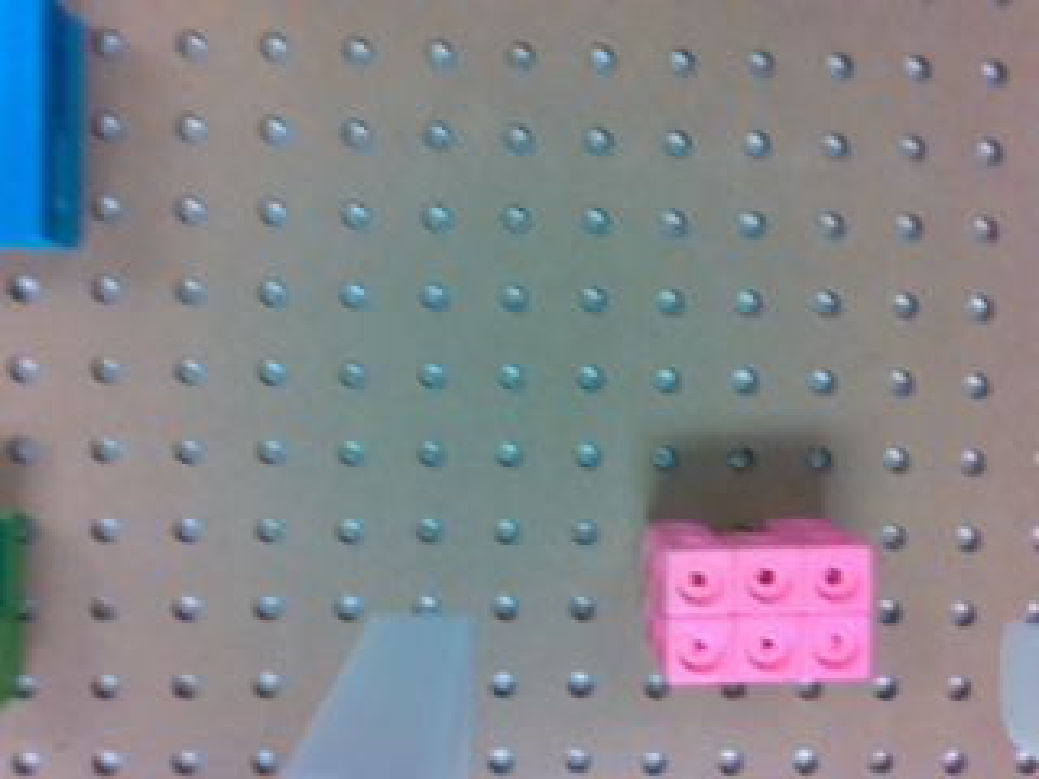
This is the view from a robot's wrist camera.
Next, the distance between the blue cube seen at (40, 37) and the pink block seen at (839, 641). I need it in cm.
28.3 cm
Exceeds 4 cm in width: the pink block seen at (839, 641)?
no
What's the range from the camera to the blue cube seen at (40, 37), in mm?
277 mm
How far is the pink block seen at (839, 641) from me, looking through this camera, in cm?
29.3 cm
